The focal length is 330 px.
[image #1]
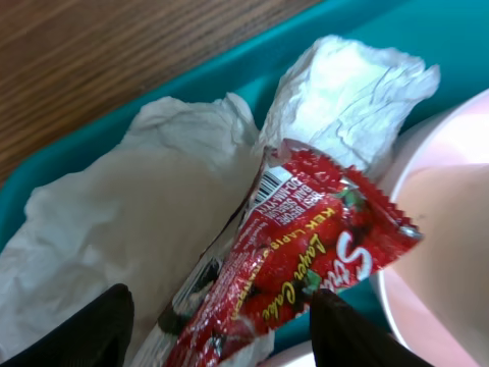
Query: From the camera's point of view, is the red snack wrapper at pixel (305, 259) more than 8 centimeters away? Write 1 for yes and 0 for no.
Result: 1
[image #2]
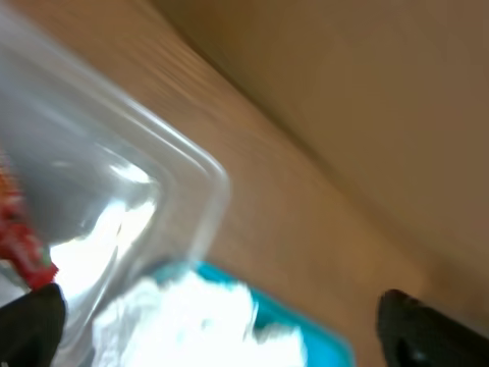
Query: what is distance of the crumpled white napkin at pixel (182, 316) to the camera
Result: 29.7 centimeters
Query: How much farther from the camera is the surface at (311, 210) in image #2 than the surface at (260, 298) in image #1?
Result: 27.7 centimeters
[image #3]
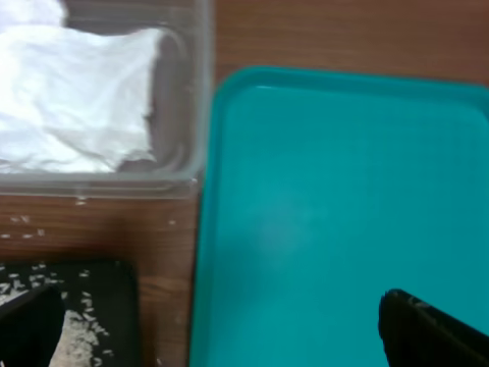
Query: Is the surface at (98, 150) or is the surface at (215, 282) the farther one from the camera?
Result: the surface at (215, 282)
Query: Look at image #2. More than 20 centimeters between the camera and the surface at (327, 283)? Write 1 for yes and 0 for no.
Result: 1
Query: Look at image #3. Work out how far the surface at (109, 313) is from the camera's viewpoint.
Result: 28.9 centimeters
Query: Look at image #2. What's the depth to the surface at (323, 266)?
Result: 40.9 centimeters
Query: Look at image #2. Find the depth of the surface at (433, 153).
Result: 28.9 centimeters
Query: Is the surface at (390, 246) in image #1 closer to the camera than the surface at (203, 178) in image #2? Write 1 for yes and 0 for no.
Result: 1
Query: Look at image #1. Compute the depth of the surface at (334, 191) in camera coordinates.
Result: 10.4 centimeters
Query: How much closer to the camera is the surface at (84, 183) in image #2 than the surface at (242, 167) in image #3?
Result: 5.9 centimeters
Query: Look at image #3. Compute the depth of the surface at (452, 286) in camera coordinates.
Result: 32.6 centimeters
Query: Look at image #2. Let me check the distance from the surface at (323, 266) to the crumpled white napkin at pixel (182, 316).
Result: 19.0 centimeters
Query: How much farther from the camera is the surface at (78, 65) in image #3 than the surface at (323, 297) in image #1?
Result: 16.9 centimeters
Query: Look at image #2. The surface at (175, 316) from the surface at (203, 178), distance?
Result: 12.9 centimeters
